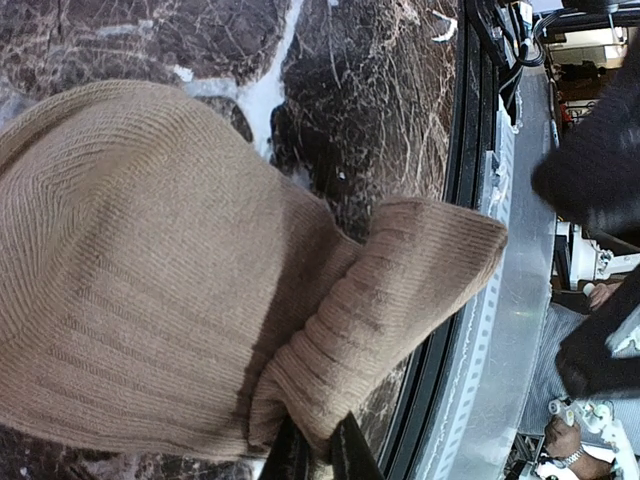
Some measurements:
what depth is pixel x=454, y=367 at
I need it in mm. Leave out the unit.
191

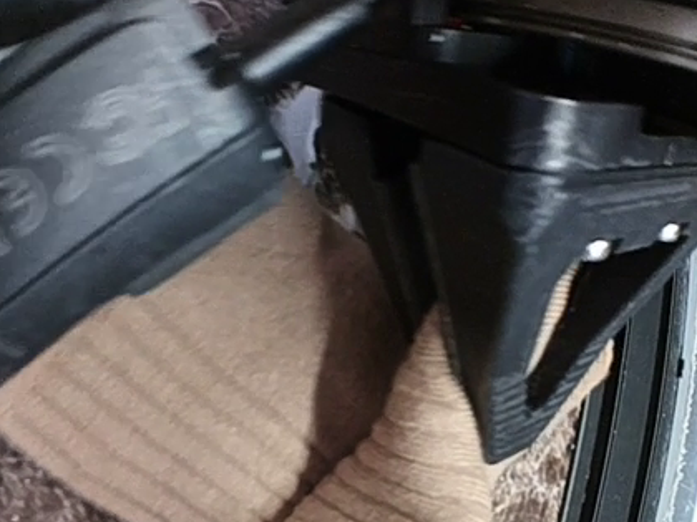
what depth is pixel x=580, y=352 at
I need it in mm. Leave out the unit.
107

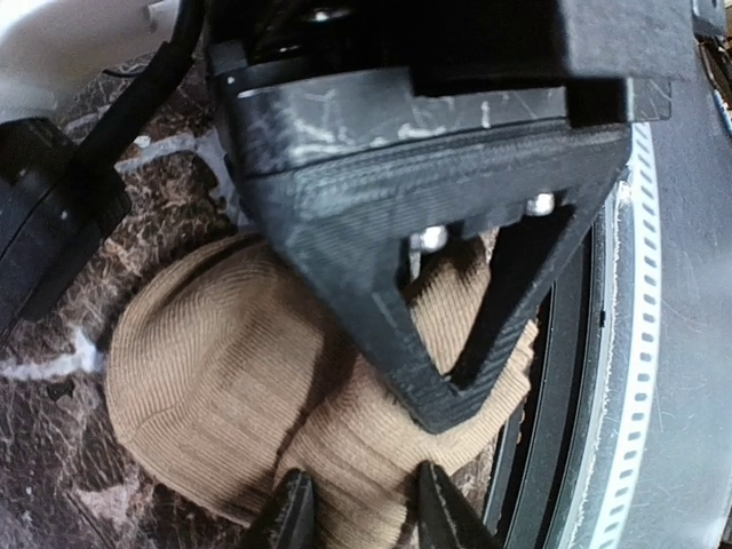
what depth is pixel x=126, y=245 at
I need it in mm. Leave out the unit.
89

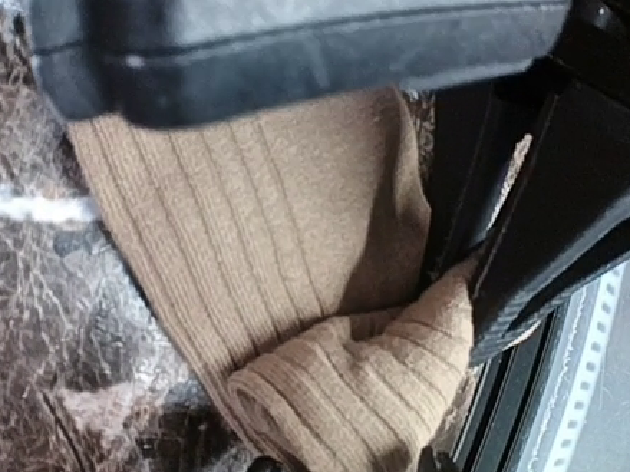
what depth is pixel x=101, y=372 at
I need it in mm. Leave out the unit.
86

